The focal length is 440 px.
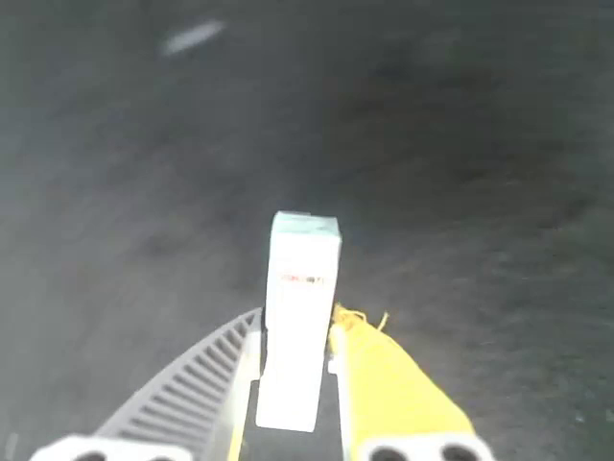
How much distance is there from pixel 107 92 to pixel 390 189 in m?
0.097

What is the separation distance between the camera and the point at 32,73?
0.447 ft

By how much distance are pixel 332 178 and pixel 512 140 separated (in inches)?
2.32

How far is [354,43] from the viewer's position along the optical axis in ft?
0.427

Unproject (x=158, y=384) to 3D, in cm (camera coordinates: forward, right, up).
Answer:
(9.2, -2.9, -3.3)

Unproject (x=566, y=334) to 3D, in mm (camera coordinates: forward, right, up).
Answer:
(172, 106, -43)

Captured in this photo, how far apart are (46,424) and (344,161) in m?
0.185

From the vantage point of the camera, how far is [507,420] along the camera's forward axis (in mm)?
192

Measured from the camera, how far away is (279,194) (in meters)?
0.151

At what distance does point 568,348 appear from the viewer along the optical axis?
174mm

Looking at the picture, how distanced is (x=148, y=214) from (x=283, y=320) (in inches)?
2.70

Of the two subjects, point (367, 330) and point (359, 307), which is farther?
point (359, 307)

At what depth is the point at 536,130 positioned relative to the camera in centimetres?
14.0

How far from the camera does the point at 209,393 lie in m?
0.092

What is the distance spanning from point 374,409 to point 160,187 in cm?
10.2

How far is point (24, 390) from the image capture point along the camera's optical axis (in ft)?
0.642

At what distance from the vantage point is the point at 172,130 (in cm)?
14.3

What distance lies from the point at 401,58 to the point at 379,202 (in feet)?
0.153

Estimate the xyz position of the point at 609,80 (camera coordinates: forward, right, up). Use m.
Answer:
(0.133, 0.095, 0.044)

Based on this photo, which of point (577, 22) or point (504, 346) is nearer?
point (577, 22)

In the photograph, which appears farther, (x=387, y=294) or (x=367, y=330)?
(x=387, y=294)
